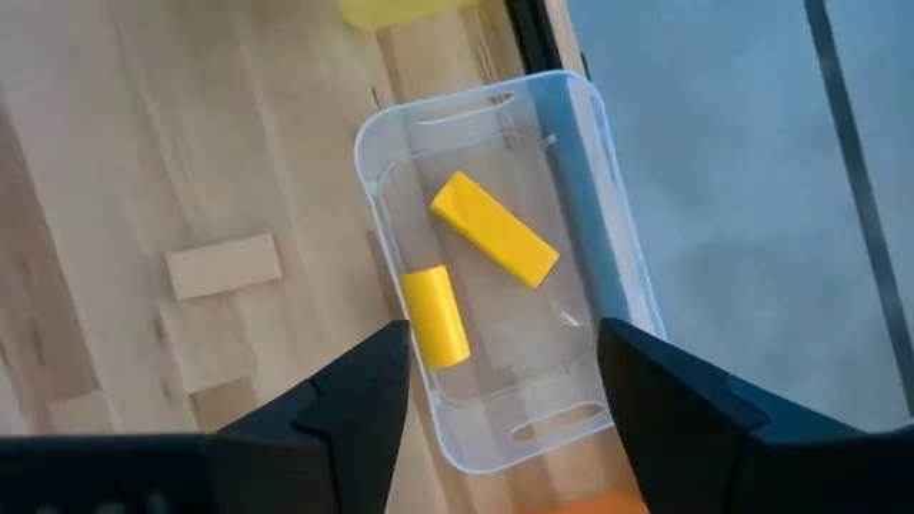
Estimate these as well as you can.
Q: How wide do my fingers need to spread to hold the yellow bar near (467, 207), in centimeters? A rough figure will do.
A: around 3 cm
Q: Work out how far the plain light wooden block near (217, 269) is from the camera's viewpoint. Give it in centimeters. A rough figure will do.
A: around 28 cm
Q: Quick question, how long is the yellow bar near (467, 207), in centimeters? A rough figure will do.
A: around 9 cm
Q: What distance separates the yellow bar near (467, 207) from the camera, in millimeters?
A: around 302 mm
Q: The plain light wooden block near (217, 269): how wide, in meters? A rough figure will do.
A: around 0.03 m
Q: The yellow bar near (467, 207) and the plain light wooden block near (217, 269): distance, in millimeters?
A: around 159 mm
